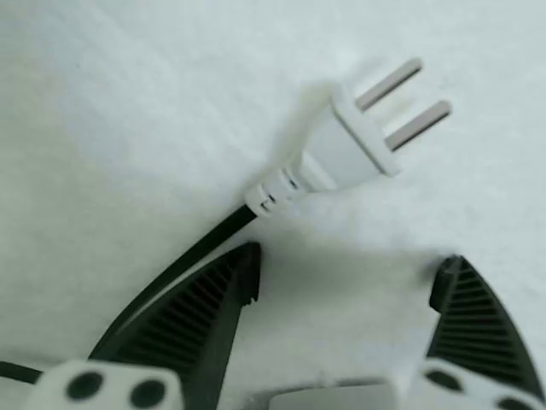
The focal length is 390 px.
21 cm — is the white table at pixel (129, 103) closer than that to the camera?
Yes.
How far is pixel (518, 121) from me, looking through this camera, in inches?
3.7 in.
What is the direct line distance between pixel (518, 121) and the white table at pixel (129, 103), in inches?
3.8 in.
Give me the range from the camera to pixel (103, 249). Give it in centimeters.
11.9 cm.
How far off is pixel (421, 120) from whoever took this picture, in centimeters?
9.3 cm.
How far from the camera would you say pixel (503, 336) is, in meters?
0.086 m.
